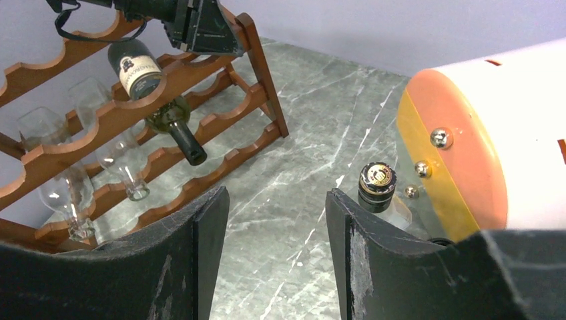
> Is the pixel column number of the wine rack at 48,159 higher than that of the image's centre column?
no
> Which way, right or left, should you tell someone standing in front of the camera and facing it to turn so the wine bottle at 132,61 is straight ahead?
right
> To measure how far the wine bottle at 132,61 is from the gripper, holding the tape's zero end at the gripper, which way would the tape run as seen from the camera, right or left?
left
